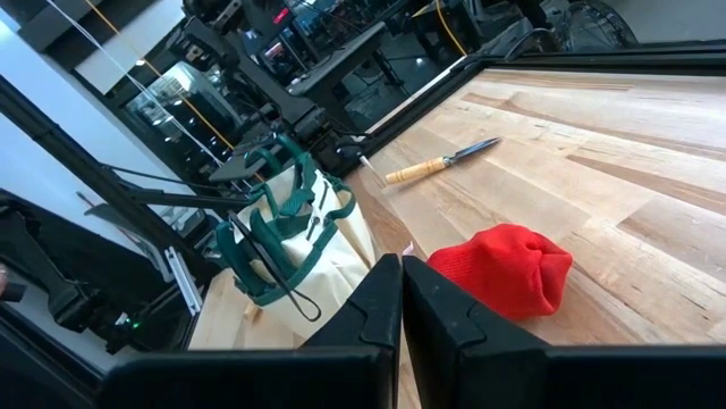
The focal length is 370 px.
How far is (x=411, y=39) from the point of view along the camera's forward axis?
3770 millimetres

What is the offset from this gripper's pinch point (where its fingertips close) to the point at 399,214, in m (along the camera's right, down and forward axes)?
(0.029, -0.007, 0.401)

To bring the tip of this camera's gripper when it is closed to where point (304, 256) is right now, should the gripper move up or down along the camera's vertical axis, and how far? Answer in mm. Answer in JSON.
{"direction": "down", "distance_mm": 25}

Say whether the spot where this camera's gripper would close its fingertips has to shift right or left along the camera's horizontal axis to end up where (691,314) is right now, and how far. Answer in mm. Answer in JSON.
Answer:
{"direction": "right", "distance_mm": 176}

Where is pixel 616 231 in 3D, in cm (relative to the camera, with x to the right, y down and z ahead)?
(19.0, 2.0, 28.4)

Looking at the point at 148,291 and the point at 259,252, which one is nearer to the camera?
the point at 259,252

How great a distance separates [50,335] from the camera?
2.330 m

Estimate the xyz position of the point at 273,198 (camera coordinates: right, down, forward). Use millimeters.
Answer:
(-117, -9, 441)

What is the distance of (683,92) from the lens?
0.352 metres

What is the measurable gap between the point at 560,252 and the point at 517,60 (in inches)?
19.13

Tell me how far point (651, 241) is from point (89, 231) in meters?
3.709

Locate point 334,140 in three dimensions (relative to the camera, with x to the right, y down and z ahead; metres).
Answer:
(-0.078, -0.137, 0.769)

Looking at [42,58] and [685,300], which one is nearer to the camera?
[685,300]

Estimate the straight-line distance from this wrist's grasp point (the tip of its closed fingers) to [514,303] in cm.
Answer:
16.9

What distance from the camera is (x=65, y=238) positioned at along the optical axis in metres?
2.790

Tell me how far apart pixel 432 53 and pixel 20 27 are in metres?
3.570

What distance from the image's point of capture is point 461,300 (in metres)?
0.074

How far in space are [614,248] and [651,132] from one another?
14.2cm

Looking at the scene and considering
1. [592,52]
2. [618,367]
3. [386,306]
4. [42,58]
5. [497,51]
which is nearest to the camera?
[618,367]

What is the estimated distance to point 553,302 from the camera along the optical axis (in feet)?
0.777

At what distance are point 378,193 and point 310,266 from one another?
0.300m

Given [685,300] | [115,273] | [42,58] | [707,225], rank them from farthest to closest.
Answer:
[42,58] → [115,273] → [707,225] → [685,300]

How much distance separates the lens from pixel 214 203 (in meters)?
0.738

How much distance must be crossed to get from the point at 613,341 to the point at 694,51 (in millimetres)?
322

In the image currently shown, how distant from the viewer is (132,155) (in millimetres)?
3394

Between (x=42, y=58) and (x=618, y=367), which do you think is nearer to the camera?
(x=618, y=367)

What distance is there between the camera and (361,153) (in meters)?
0.745
